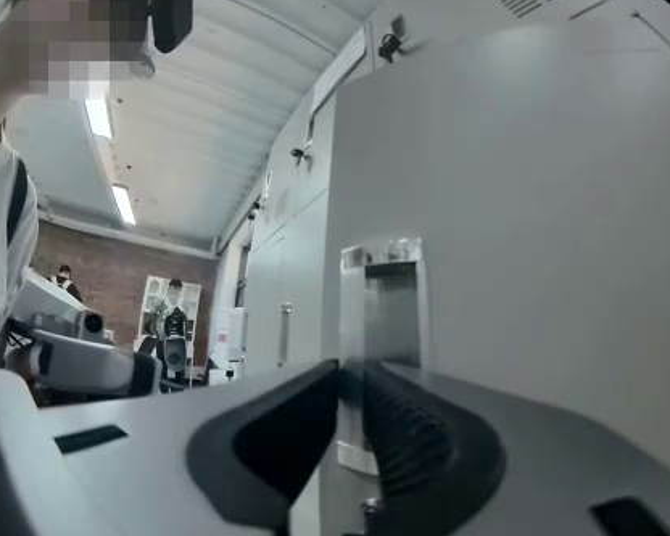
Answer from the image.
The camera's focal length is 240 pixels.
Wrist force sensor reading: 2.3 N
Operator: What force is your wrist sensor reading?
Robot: My wrist force sensor is reading 2.3 N.
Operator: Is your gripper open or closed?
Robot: Nearly closed
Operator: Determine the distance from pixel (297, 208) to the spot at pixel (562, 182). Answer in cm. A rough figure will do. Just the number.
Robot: 43
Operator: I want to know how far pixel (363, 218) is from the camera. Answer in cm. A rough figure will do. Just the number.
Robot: 13
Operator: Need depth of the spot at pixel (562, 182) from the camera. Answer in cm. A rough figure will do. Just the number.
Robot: 8
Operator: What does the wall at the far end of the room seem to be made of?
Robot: It seems to be made of brick.
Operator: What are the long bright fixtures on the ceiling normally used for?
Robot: They are normally used to light the room.
